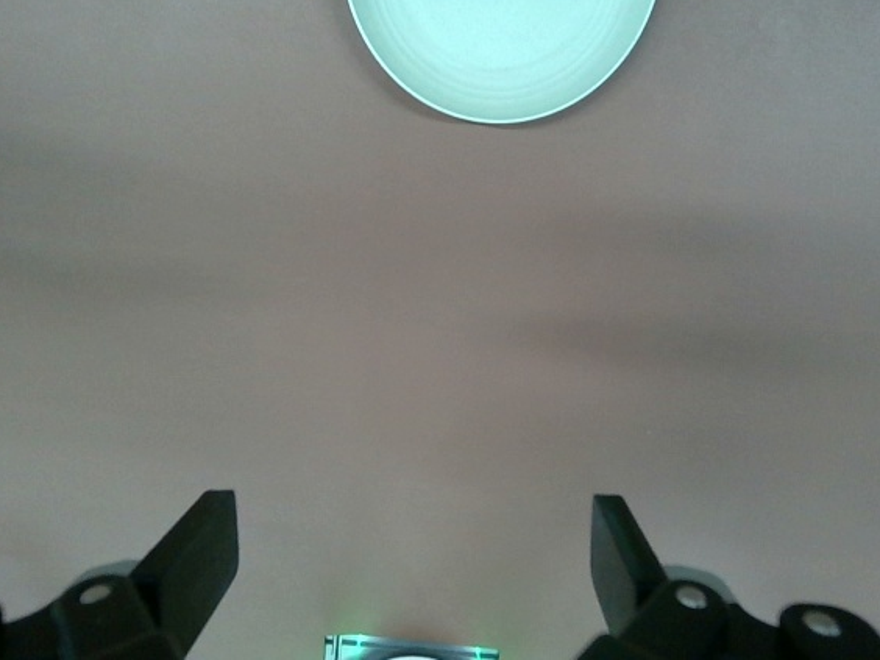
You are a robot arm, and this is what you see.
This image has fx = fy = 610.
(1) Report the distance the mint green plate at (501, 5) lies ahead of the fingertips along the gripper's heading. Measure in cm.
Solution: 31.1
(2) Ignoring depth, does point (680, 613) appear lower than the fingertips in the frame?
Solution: yes
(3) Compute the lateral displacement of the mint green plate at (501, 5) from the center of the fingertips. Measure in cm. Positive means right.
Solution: 4.5
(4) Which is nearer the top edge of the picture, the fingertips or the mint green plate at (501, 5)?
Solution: the mint green plate at (501, 5)
